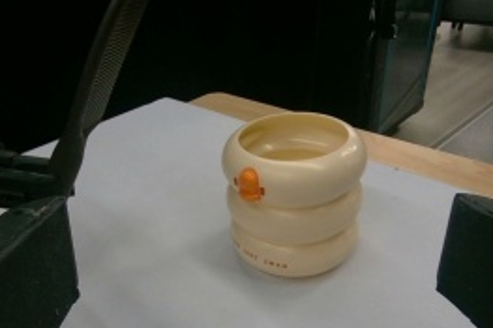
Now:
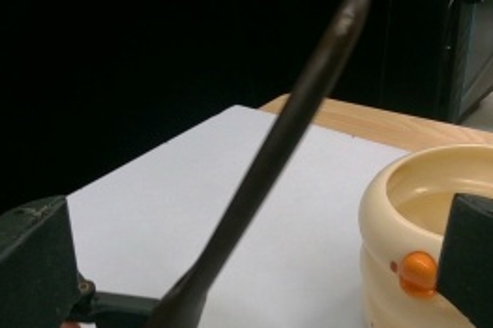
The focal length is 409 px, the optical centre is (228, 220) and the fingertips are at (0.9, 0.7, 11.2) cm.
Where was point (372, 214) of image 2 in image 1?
[227, 152]
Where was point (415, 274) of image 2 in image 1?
[246, 183]
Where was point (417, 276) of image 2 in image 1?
[247, 184]
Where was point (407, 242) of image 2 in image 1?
[243, 164]
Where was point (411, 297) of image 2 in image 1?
[246, 202]
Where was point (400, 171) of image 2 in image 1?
[253, 128]
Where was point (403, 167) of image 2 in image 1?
[256, 126]
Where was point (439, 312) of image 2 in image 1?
[265, 213]
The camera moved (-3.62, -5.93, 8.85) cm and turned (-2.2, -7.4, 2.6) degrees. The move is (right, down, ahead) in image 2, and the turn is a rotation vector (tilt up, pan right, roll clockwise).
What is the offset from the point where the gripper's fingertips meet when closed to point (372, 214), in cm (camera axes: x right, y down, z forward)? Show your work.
In image 1: (227, 152)
Lens distortion: small
Without the rotation = (227, 152) rotated by (2.2, 7.4, -2.6) degrees = (277, 134)
Parallax in x = 277 - 372 = -95 px
Pixels from centre = 277 - 228 = 49 px
Depth = (focal length * move right - pixels from centre * move ahead) / parallax = (409 * (-3.62) - 49 * 8.85) / (-95) = (-1480.58 - 433.65) / (-95) = -1914.23 / (-95) = 20.1 cm
Right of the camera = (x - centre x) * depth / focal length = (372 - 228) * 20.1 / 409 = 7.1 cm
Down from the camera = (y - centre y) * depth / focal length = (214 - 220) * 20.1 / 409 = -0.3 cm
From the fingertips = (right, down, depth) - fingertips = (7.1, -0.3, 20.1) - (0.9, 0.7, 11.2) = (6.2, -1.0, 8.9) cm
Would closing now pinch that exact spot? no
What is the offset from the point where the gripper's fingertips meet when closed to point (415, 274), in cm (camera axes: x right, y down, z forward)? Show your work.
In image 1: (246, 183)
Lens distortion: small
Without the rotation = (246, 183) rotated by (2.2, 7.4, -2.6) degrees = (298, 164)
Parallax in x = 298 - 415 = -117 px
Pixels from centre = 298 - 228 = 70 px
Depth = (focal length * move right - pixels from centre * move ahead) / parallax = (409 * (-3.62) - 70 * 8.85) / (-117) = (-1480.58 - 619.5) / (-117) = -2100.08 / (-117) = 17.9 cm
Right of the camera = (x - centre x) * depth / focal length = (415 - 228) * 17.9 / 409 = 8.2 cm
Down from the camera = (y - centre y) * depth / focal length = (274 - 220) * 17.9 / 409 = 2.4 cm
From the fingertips = (right, down, depth) - fingertips = (8.2, 2.4, 17.9) - (0.9, 0.7, 11.2) = (7.3, 1.7, 6.7) cm
Would closing now pinch that exact spot? no
